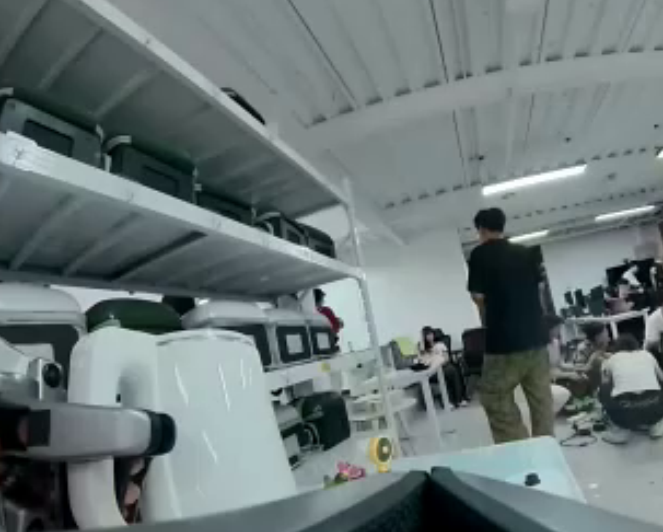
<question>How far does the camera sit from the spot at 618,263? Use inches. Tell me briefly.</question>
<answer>Relative to the camera, the spot at 618,263 sits at a depth of 149.2 inches.</answer>
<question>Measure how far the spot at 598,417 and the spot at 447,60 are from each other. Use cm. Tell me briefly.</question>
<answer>Straight-line distance, the spot at 598,417 to the spot at 447,60: 306.0 centimeters.</answer>
